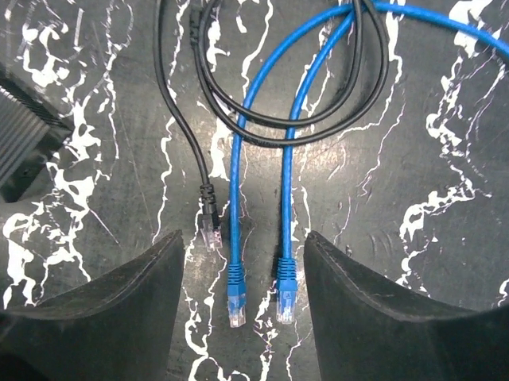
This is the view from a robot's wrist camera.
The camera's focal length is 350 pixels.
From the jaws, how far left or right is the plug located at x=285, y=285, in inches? right: 1.3 inches
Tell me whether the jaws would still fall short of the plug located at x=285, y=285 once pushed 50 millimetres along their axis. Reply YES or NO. NO
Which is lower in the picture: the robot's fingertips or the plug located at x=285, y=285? the plug located at x=285, y=285
